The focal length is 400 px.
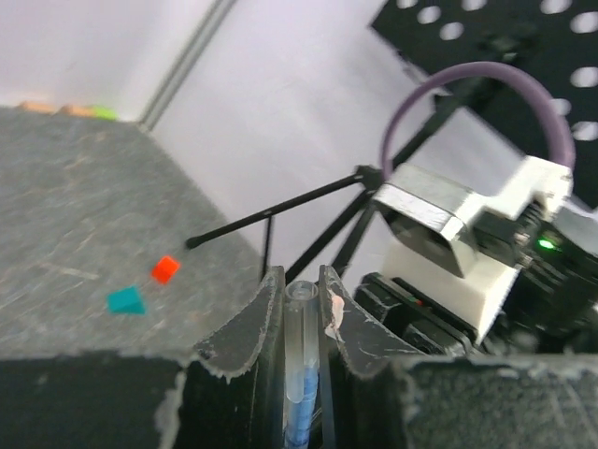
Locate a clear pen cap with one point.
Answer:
(302, 323)

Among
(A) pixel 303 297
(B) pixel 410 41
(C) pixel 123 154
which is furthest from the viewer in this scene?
(C) pixel 123 154

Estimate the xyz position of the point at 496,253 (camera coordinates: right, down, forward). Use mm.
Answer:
(80, 12, 161)

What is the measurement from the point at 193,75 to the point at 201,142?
0.141 m

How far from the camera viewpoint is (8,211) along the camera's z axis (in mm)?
485

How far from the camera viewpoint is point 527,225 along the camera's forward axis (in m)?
0.152

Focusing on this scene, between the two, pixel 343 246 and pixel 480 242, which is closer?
pixel 480 242

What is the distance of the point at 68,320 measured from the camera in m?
0.435

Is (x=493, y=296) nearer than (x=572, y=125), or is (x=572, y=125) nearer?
(x=493, y=296)

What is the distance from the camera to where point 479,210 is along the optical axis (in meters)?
0.155

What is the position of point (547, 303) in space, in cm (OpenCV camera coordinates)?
(13.0, 4.1, 20.7)

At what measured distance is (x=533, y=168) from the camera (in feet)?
0.514

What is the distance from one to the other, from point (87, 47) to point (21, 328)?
0.497 metres

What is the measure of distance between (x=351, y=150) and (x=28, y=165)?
51.1cm

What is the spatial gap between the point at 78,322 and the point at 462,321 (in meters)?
0.411

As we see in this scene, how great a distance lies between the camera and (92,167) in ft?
2.139

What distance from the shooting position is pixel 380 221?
0.735 meters

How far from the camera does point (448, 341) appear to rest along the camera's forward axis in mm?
161
